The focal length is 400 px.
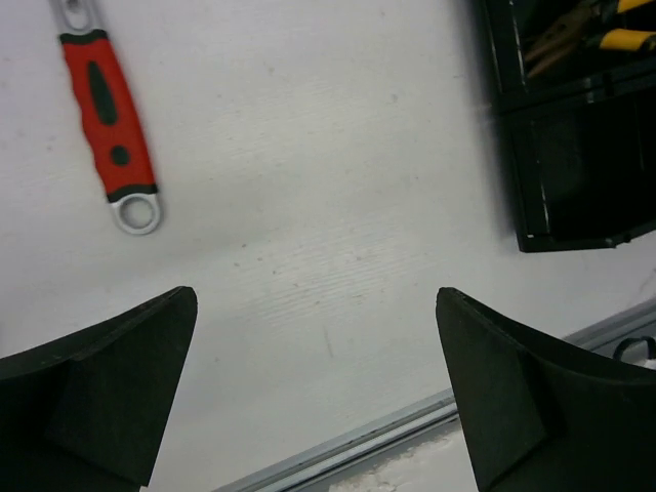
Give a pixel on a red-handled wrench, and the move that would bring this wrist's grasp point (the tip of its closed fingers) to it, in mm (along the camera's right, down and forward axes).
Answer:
(108, 114), offset (-139, -106, 109)

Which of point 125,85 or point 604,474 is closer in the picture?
point 604,474

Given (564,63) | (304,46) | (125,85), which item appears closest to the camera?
(125,85)

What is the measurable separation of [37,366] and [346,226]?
265 millimetres

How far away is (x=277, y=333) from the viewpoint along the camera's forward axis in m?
0.323

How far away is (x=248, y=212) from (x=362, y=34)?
6.53 inches

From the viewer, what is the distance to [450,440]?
375mm

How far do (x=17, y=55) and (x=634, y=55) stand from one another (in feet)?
1.467

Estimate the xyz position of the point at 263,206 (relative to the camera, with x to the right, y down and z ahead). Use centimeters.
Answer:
(-5.1, -3.4, 30.8)

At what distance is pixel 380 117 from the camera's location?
12.77 inches

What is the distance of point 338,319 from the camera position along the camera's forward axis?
336 millimetres

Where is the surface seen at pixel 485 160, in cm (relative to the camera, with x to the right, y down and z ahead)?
(13.8, -8.1, 35.5)

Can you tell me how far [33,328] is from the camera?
0.901 ft

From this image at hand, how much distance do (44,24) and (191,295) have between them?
0.236 meters

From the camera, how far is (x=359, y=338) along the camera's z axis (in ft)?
1.126

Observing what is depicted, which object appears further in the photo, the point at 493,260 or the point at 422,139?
the point at 493,260

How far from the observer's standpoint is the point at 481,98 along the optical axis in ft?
1.138

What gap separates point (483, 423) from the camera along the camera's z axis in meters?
0.105
